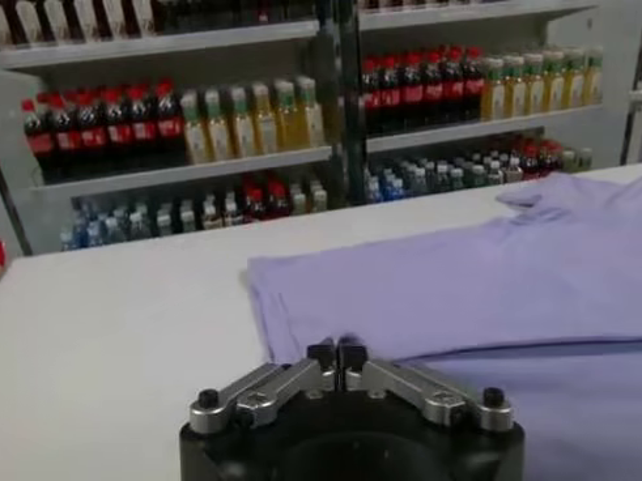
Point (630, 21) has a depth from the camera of 53.8 in.
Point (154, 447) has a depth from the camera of 10.1 in.
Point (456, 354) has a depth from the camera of 12.3 in.
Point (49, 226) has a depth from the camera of 48.9 in.
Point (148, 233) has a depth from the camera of 51.3 in.
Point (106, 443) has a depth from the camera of 10.2 in.
